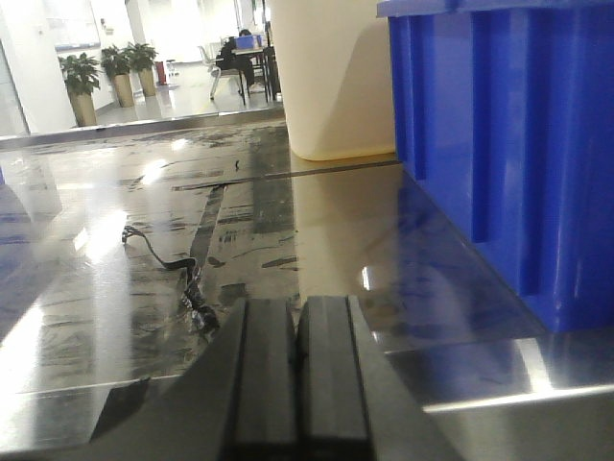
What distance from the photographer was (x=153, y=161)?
0.673m

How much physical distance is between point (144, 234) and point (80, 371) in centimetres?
18.0

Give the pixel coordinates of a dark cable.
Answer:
(176, 264)

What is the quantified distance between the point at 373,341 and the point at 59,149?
0.857m

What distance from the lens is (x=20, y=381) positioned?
0.825 ft

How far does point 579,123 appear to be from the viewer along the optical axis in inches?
7.72

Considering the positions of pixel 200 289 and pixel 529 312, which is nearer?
pixel 529 312

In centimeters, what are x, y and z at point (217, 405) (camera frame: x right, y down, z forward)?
(-1.2, 3.0, 7.3)

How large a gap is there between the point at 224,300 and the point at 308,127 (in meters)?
0.311

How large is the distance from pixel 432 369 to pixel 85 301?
22.9 centimetres

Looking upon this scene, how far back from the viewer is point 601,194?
0.205 m

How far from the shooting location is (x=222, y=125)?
879 mm

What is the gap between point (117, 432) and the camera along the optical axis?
6.8cm

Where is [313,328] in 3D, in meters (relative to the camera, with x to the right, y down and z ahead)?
(0.003, 0.024, 0.097)

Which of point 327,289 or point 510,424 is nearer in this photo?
point 510,424

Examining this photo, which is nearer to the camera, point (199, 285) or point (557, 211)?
point (557, 211)

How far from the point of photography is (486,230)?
0.985 ft

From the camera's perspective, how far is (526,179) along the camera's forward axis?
0.229 meters
